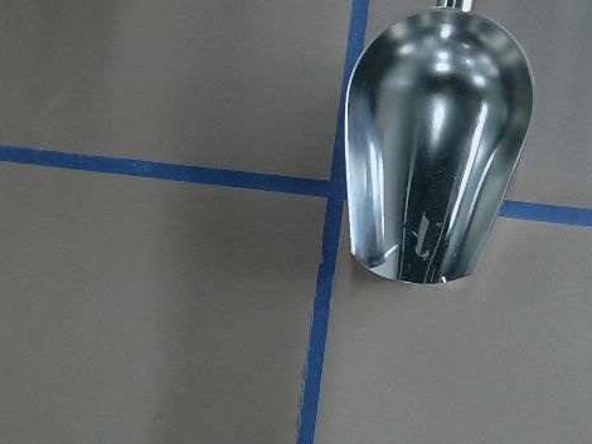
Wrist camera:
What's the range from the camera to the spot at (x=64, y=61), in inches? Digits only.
15.0
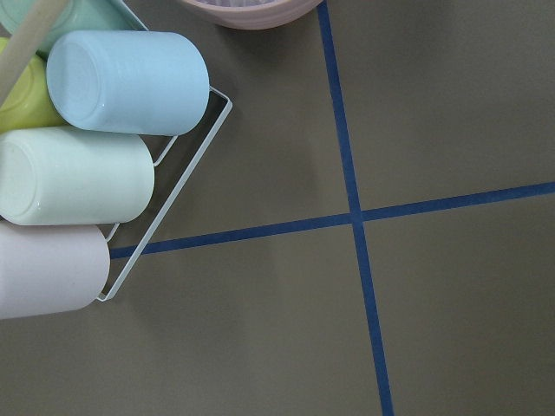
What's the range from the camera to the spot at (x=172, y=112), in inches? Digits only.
11.0
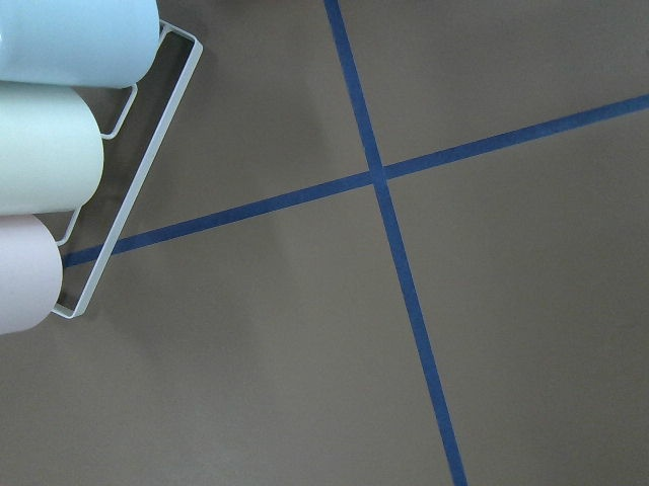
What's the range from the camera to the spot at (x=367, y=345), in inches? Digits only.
14.0
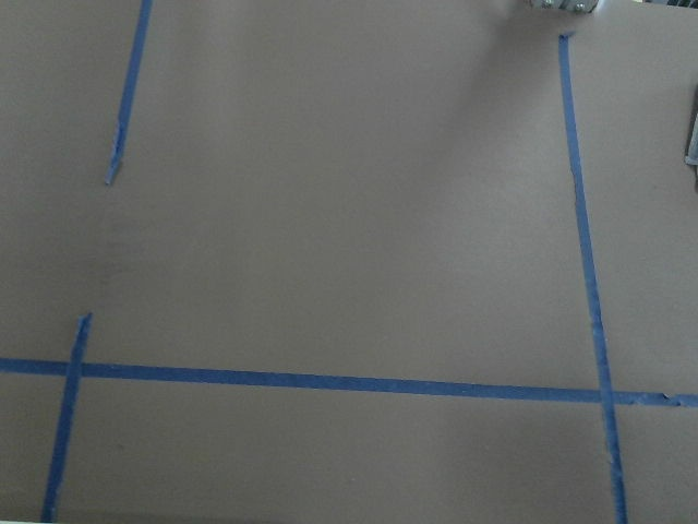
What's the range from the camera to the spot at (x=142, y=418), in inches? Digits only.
14.2
